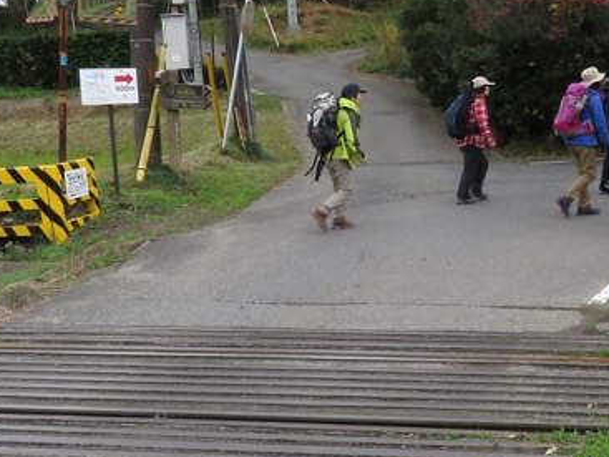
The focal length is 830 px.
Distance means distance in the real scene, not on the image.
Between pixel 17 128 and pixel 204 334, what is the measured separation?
67.1 ft

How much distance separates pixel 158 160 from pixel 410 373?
8.03m

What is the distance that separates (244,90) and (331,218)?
7491 mm

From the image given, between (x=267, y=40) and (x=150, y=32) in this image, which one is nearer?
(x=150, y=32)

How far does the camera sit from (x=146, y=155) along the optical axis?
40.3 ft

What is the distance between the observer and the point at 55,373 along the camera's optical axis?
5723 millimetres

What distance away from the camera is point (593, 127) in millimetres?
9019

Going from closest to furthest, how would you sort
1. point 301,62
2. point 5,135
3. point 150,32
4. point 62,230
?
point 62,230 → point 150,32 → point 5,135 → point 301,62

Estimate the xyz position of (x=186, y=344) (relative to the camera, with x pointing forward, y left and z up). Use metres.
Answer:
(6.08, 0.80, -0.80)

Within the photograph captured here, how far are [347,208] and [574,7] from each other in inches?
282

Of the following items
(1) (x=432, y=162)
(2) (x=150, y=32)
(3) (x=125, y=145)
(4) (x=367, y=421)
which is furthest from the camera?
(3) (x=125, y=145)

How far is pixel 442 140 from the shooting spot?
17829mm

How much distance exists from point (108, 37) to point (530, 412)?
1232 inches

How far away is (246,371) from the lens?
542 centimetres

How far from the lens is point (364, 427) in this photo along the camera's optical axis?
445 centimetres

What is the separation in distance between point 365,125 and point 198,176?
768 centimetres

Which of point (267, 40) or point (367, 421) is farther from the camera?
point (267, 40)

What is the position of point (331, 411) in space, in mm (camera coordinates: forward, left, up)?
(4684, -159, -1002)

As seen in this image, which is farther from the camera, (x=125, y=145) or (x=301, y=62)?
(x=301, y=62)

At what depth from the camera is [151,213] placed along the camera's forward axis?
1095 cm

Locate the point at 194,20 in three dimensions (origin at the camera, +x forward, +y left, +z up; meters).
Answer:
(15.78, 1.99, 3.86)

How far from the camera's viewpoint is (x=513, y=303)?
6.46 metres

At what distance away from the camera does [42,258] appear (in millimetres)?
9017
